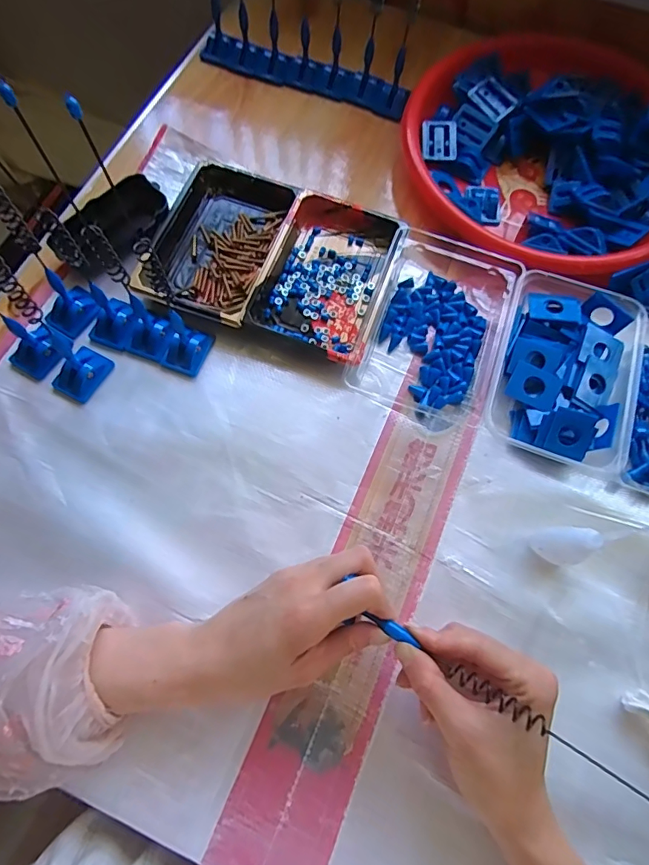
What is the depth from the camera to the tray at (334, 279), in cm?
44.0
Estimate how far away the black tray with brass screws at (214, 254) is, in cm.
45.0
